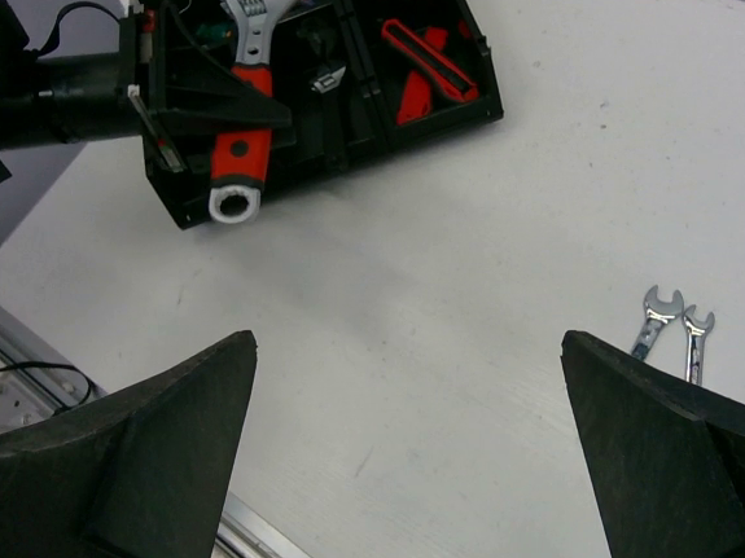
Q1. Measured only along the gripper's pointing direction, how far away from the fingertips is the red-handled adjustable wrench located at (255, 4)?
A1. 330 millimetres

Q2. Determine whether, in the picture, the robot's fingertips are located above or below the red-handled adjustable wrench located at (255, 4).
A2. below

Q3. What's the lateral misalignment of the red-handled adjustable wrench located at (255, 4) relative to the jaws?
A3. left 117 millimetres

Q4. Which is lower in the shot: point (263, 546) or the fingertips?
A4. point (263, 546)

